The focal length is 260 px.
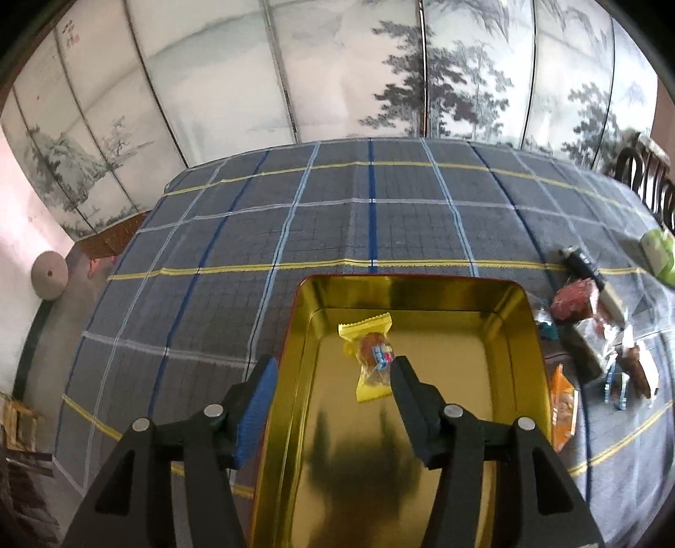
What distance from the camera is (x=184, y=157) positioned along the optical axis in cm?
86.9

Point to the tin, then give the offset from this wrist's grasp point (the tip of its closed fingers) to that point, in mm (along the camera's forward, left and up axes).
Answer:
[519,337], offset (28, -143, -1)

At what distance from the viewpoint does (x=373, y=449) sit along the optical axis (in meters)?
0.16

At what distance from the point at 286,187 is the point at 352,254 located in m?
0.18

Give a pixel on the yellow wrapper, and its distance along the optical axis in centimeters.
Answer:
[371, 358], 17.4 centimeters

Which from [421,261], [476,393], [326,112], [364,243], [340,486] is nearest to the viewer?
[340,486]

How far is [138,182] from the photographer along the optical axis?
938 millimetres

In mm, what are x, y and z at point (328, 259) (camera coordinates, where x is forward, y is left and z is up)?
(266, 5, 33)

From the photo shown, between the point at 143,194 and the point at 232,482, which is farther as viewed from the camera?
the point at 143,194

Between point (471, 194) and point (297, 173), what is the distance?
0.882 ft

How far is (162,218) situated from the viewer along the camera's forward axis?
15.16 inches

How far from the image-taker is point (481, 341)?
19.0cm

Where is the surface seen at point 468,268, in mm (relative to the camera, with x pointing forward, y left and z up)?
(234, -137, 23)

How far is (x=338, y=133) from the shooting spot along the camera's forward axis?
2.789 feet

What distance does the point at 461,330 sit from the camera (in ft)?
0.65

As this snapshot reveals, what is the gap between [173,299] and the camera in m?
0.27

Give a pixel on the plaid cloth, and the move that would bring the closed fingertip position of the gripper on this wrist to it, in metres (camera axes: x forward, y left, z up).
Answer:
[338,219], offset (0.170, -0.007, 0.120)

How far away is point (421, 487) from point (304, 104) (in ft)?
3.41

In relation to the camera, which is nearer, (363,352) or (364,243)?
(363,352)

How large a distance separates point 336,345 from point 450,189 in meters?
0.27
